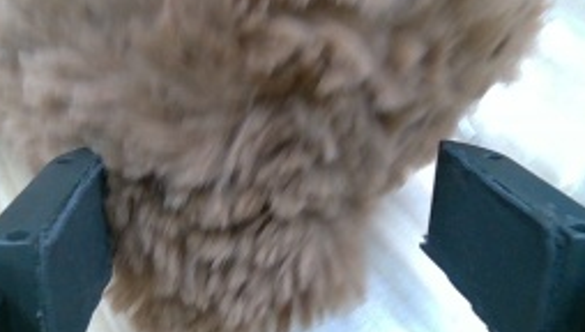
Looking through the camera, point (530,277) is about 7.4 cm away.
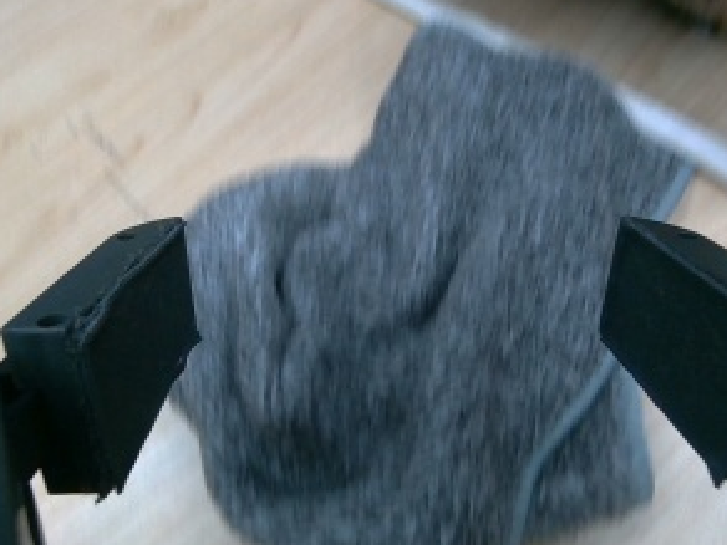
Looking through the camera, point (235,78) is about 27.0 cm away.
